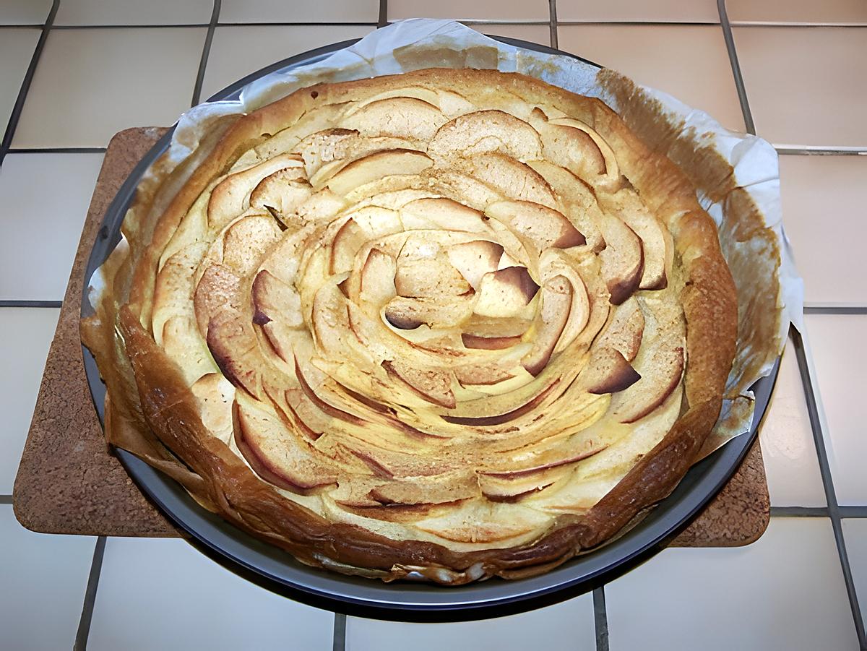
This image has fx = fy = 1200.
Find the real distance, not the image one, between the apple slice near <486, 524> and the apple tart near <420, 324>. 9.1cm.
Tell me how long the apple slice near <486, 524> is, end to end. 5.4cm.
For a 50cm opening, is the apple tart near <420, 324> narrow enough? Yep.
